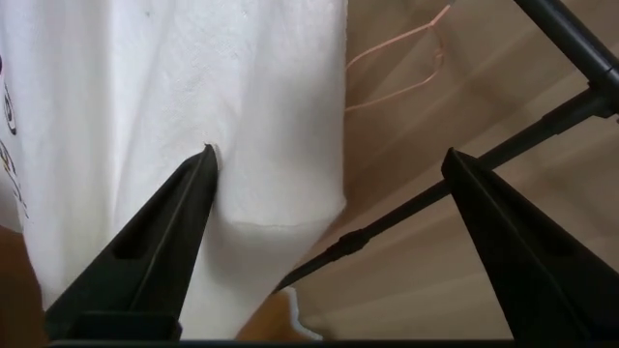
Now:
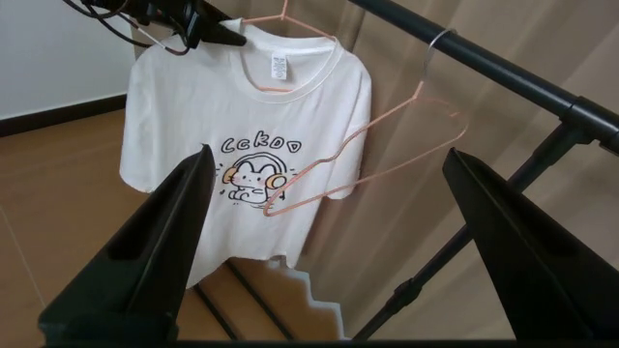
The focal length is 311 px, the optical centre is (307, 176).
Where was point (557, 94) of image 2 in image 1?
[597, 54]
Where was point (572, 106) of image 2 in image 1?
[609, 70]
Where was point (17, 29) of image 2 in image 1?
out of view
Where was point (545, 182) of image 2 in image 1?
[510, 171]
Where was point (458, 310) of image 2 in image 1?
[385, 275]
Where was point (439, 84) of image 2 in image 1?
[444, 43]
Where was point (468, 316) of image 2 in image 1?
[392, 282]
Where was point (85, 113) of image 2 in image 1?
out of view
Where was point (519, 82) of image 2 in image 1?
[561, 32]
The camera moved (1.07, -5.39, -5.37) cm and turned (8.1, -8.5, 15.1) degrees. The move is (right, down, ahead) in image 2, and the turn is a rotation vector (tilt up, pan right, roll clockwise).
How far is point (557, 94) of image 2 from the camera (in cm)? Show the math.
In image 1: (597, 54)
Lens distortion: too large to triangulate
Depth by eye ≈ 28.4 cm
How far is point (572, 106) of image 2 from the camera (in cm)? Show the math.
In image 1: (609, 70)
Lens distortion: too large to triangulate
Depth by eye ≈ 27.7 cm
